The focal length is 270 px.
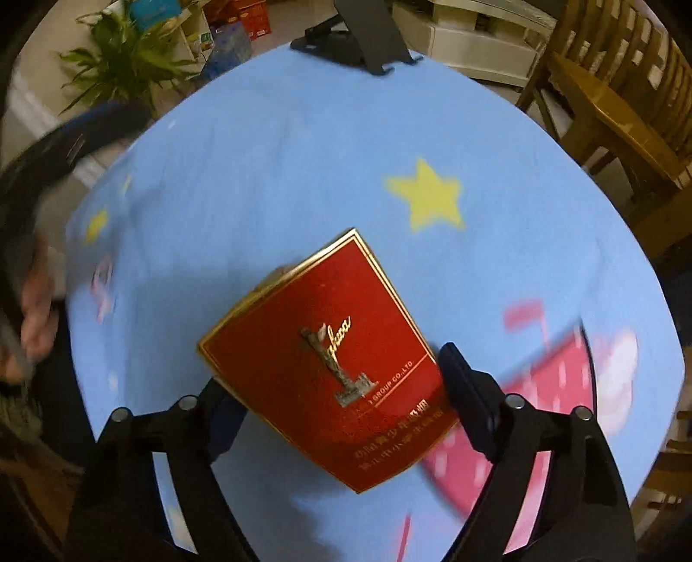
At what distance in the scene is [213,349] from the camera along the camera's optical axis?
6.8 centimetres

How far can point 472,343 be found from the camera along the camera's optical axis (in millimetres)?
127

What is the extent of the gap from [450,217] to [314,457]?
14.4 cm

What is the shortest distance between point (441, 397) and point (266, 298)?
3.00 inches

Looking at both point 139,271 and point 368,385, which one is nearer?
point 368,385

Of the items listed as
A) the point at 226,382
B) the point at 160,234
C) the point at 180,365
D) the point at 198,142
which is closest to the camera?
the point at 226,382

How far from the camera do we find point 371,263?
0.273 feet

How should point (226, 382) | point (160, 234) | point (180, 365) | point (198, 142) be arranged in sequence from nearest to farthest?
point (226, 382)
point (180, 365)
point (160, 234)
point (198, 142)

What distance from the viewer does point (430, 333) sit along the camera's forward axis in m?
0.130

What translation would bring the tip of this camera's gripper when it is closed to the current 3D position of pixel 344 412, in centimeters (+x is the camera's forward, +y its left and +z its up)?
(-4.8, 0.3, -0.9)

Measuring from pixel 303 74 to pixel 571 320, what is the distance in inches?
12.40

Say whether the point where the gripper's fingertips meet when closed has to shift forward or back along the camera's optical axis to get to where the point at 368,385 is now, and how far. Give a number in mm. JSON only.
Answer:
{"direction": "back", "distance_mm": 46}

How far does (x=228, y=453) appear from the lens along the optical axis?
110 millimetres

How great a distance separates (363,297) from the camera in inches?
3.25

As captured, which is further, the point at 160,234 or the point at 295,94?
the point at 295,94

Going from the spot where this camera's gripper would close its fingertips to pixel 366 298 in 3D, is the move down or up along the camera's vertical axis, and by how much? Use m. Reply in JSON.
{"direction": "up", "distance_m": 0.030}

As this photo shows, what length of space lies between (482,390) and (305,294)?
6.7cm

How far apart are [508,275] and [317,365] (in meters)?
0.123

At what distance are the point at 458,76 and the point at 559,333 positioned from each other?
266 millimetres

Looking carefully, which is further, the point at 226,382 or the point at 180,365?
the point at 180,365

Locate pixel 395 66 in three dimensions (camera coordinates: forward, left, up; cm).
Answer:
(21.2, -4.8, 22.4)

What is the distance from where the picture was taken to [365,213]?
0.503ft

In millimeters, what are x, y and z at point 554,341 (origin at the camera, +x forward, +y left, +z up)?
(122, -123, -38)

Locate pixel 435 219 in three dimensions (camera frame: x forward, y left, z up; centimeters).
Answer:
(15.1, -5.1, 3.5)

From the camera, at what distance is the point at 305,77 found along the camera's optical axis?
0.682 ft

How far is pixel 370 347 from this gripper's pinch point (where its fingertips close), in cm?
4.8

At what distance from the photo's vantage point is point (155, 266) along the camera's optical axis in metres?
0.146
